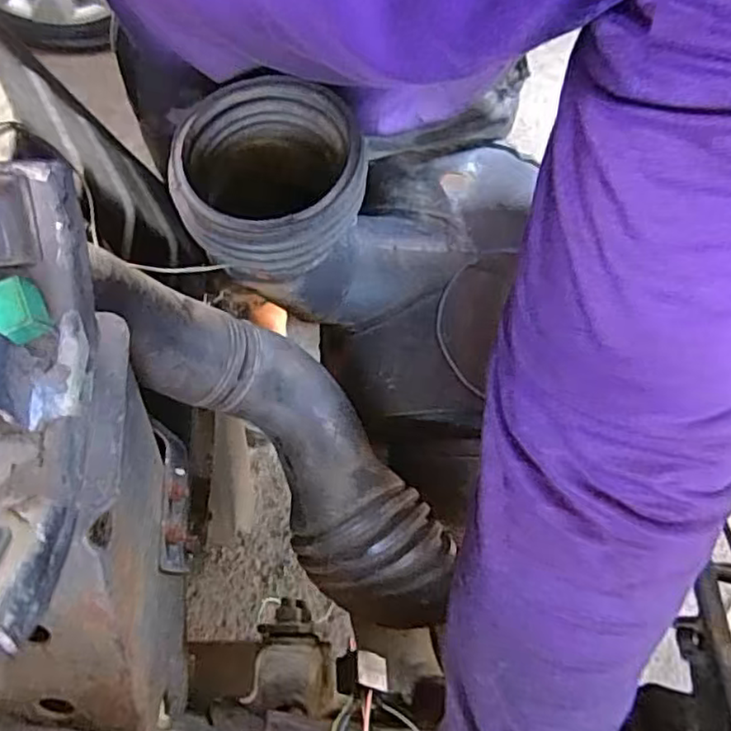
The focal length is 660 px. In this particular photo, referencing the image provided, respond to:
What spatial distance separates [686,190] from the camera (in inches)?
8.44

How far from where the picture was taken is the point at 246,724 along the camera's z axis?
53.7cm

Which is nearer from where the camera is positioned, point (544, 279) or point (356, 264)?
point (544, 279)

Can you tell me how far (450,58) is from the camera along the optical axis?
282mm

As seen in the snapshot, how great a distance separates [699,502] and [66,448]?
276 mm

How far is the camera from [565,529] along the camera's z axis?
0.317 meters

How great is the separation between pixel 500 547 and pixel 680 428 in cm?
10.9

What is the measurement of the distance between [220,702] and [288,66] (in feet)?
1.736

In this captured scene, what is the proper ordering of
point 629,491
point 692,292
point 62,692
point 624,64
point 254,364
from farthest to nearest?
point 254,364 > point 62,692 > point 629,491 > point 692,292 > point 624,64

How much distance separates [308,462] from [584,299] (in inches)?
12.37

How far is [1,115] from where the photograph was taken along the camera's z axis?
0.448 m

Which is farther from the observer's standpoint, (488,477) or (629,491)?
(488,477)

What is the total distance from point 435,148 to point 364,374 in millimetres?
224

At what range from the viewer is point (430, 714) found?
1.993 feet

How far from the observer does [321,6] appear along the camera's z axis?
29.1 cm

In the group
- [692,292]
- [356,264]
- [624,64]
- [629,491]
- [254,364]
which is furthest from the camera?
[356,264]

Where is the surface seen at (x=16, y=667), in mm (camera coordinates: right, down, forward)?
(-211, 181, 376)

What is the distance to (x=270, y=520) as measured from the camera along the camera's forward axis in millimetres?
1136

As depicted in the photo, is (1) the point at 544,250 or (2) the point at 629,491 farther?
(2) the point at 629,491

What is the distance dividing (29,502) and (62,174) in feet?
0.515

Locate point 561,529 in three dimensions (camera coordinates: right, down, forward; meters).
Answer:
(0.084, 0.072, 0.318)

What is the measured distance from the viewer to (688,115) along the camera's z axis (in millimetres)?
203

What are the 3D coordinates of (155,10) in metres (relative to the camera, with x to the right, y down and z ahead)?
(-0.130, -0.220, 0.376)
